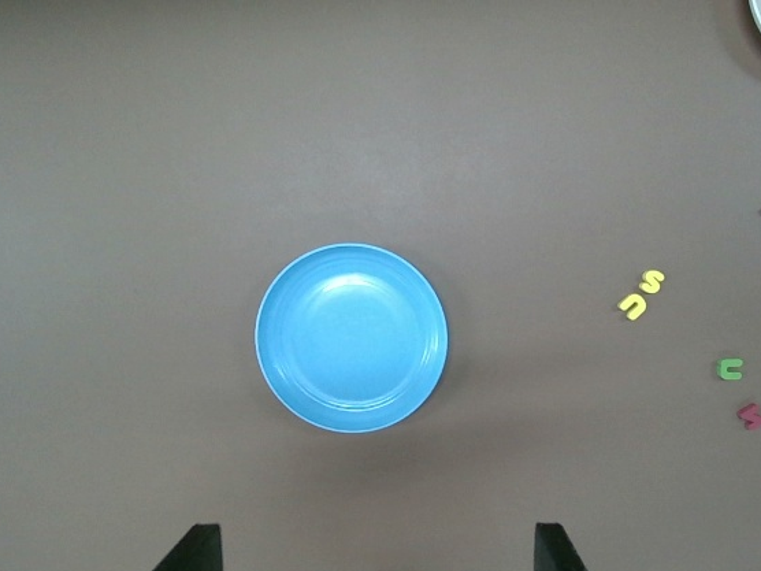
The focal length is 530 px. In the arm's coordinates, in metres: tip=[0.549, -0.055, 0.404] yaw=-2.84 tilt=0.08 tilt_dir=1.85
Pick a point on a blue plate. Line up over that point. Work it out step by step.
Blue plate: pixel (352, 338)
Where the gripper would land: (404, 330)
Offset right in the image ≈ -0.055 m
Offset up in the image ≈ -0.009 m
Image right, in the arm's axes = (cos(yaw), sin(yaw)) = (cos(-2.84), sin(-2.84)) = (-0.955, -0.297)
Image up, in the arm's axes = (-sin(yaw), cos(yaw)) = (0.297, -0.955)
Move = offset right * image right + offset up * image up = -0.055 * (-0.955, -0.297) + (-0.009) * (0.297, -0.955) = (0.050, 0.025) m
Target = tip + move = (0.549, -0.055) + (0.050, 0.025) = (0.599, -0.030) m
Distance to move = sqrt(0.050^2 + 0.025^2) = 0.056 m
Already lined up (within 0.02 m)? 0.056 >= 0.02, so no
